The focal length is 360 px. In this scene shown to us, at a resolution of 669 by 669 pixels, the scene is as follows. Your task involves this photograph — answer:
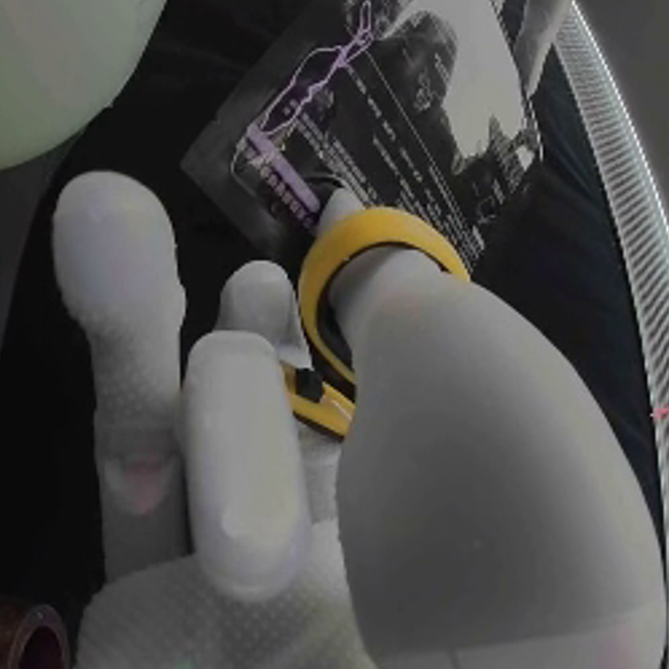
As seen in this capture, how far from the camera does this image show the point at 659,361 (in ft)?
3.22

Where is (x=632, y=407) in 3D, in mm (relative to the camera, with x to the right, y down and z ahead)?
(1051, 207, 991)

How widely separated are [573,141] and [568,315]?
2.475 feet

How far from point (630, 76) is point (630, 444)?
127.8 cm

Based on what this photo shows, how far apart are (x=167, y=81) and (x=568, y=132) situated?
1.51 meters

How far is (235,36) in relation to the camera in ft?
2.59

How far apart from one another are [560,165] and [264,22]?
1.12 metres

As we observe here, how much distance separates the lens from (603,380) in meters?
0.97

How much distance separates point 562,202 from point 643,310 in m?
0.47

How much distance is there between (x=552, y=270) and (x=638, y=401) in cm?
55.0

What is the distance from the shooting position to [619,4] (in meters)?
1.11

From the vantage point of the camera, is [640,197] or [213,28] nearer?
[213,28]

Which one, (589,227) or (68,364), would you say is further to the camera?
(589,227)

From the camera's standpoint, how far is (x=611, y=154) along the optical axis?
118.7 cm

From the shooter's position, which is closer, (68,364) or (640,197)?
(68,364)

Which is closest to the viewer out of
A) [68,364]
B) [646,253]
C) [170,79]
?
[68,364]

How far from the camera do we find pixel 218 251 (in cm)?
65.0

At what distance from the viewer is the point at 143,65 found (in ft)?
2.23

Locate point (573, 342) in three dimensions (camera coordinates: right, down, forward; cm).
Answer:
(73.7, 1.8, 96.0)

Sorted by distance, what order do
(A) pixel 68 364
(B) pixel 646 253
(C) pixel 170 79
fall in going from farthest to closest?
(B) pixel 646 253
(C) pixel 170 79
(A) pixel 68 364

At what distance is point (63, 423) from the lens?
0.48 meters

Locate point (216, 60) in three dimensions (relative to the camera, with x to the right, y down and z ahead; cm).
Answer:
(-29.3, -52.0, 75.2)

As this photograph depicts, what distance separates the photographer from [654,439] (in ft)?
3.25
